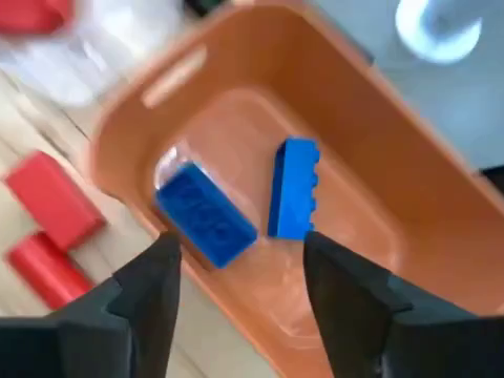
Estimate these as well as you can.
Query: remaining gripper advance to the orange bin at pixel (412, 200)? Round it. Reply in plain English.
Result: 10 cm from the fingertips.
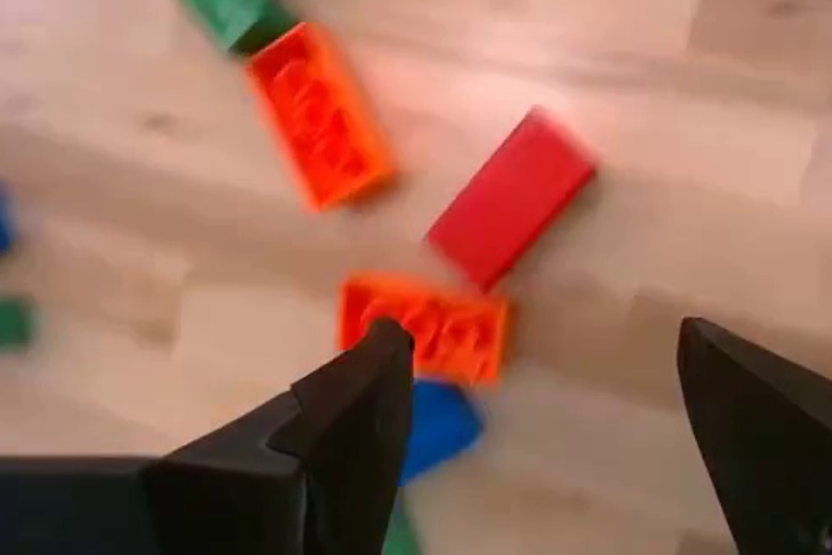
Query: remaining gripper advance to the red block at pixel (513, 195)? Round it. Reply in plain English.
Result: 9 cm from the fingertips.
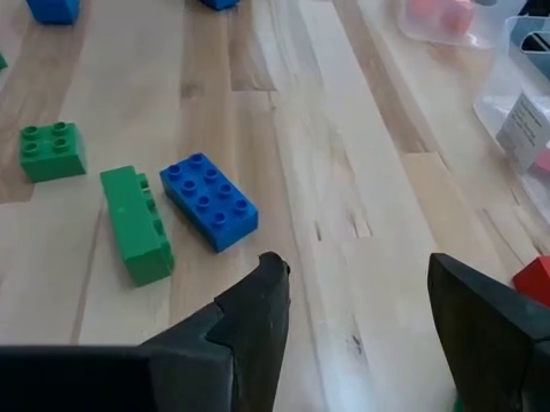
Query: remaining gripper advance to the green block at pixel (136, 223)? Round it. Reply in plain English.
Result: 9 cm from the fingertips.
